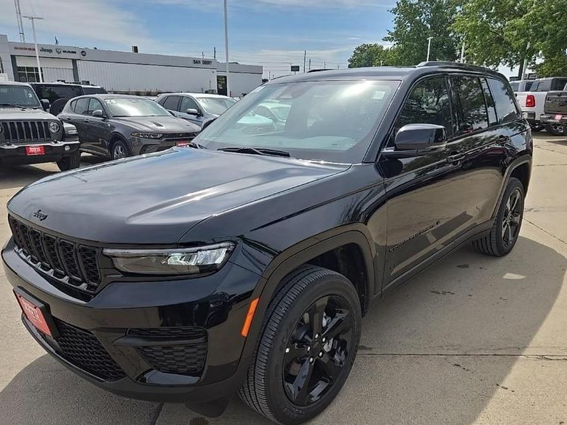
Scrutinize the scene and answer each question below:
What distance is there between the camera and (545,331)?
3.20 m

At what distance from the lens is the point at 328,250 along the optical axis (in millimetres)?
2325

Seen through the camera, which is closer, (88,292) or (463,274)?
(88,292)

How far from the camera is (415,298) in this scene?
373cm

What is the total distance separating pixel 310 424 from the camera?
7.65 feet

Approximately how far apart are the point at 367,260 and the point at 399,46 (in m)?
57.0

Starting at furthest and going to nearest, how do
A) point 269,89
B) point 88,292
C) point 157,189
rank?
1. point 269,89
2. point 157,189
3. point 88,292

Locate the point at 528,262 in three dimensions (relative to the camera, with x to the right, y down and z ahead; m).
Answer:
(2.43, 0.50, 4.50)

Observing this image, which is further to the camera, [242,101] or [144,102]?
[144,102]

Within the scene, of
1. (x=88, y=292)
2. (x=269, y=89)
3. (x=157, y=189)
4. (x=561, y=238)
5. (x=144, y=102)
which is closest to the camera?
(x=88, y=292)

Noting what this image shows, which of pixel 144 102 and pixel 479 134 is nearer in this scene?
pixel 479 134

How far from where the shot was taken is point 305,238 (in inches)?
84.2

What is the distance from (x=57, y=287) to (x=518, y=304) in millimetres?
3288

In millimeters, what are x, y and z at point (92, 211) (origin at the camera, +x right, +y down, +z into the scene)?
(-828, -2, 2041)

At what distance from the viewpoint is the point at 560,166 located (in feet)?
32.9

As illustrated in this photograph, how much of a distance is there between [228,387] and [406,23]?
58.2m

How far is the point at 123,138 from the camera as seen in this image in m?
9.29

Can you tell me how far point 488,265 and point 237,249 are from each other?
335 centimetres

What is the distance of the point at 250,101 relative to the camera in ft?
12.3

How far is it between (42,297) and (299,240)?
3.89 feet

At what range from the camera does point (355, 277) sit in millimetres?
2687

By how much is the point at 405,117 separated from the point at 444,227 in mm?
941

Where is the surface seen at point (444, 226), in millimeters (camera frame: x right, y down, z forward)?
(1200, 101, 3398)
